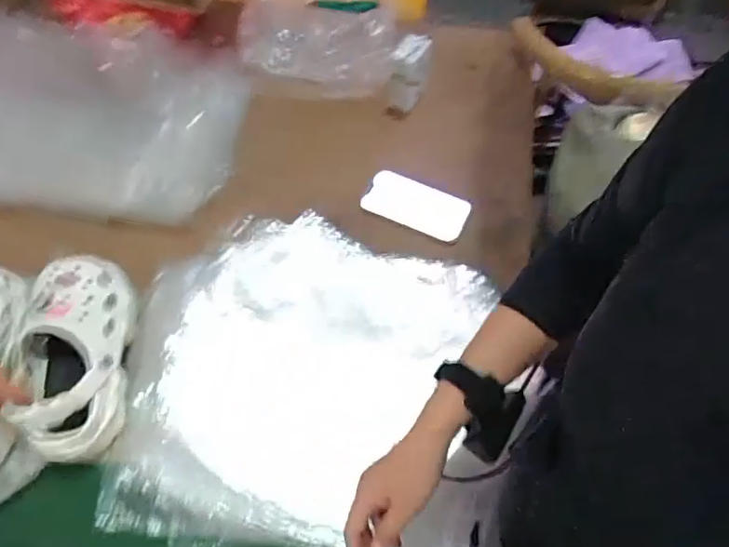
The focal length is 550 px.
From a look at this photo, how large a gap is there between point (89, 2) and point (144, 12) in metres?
0.08

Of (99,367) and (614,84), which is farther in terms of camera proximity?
(614,84)

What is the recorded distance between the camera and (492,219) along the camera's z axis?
2.739 ft

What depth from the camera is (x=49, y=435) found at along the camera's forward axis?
610 millimetres

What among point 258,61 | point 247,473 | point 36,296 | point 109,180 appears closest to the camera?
point 247,473

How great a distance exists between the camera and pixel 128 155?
850mm

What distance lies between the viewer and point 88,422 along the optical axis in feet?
2.07

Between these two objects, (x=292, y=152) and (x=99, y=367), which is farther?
(x=292, y=152)

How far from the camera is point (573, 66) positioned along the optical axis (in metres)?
0.97

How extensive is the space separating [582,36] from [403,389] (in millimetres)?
911

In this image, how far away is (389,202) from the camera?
2.768 ft

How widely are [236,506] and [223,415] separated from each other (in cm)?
9.9

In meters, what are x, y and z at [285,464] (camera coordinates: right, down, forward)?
(-0.089, 0.215, 0.623)

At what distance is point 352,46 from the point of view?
99.7 cm

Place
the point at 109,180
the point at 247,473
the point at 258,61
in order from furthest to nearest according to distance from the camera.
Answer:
the point at 258,61 > the point at 109,180 > the point at 247,473

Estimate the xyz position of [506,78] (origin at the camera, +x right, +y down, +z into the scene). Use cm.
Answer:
(26.8, -36.6, 101.9)

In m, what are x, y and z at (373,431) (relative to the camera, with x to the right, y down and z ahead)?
(0.011, 0.187, 0.650)

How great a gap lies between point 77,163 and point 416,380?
604mm

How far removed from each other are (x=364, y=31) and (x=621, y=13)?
4.276ft

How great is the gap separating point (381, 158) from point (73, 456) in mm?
595

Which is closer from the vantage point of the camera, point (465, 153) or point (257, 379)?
point (257, 379)

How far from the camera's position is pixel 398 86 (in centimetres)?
90.2

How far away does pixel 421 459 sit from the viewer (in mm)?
466
